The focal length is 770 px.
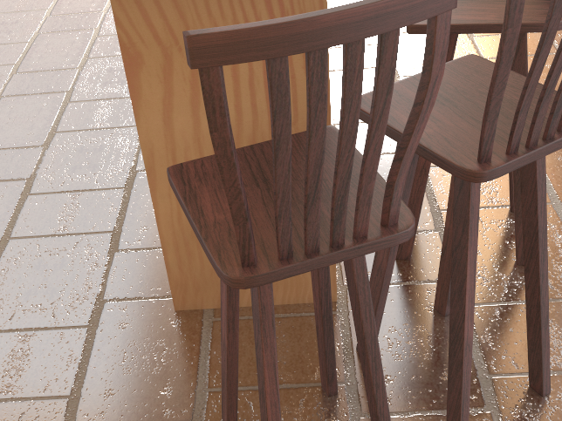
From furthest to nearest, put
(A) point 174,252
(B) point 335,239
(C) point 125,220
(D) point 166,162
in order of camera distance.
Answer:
1. (C) point 125,220
2. (A) point 174,252
3. (D) point 166,162
4. (B) point 335,239

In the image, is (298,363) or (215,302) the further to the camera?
(215,302)

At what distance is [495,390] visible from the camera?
2.18 metres

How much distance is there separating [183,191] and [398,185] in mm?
450

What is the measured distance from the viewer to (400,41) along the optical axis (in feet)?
13.6

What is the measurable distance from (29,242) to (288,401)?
4.21 ft

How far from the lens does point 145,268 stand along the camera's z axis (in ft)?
8.97

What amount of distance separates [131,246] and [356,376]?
3.41ft

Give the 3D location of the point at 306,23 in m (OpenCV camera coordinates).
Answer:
(0.03, -0.25, 1.04)

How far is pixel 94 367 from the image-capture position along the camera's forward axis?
2.36 meters

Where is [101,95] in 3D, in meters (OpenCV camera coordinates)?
(-0.90, -0.58, 3.89)

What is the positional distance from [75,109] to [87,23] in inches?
44.1

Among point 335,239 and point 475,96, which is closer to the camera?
point 335,239

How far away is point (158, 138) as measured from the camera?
2.16m

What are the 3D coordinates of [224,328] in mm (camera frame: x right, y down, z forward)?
(-136, 285, 1855)

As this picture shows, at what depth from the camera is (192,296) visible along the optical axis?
8.22ft

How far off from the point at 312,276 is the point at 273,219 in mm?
451

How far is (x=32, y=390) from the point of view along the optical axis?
7.52ft

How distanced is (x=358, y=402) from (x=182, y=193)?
0.94m

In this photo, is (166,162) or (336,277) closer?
(166,162)

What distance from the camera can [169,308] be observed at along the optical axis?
2551mm

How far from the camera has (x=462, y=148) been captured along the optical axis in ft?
5.33

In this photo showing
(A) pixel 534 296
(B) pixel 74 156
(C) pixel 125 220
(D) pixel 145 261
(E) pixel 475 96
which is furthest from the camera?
(B) pixel 74 156
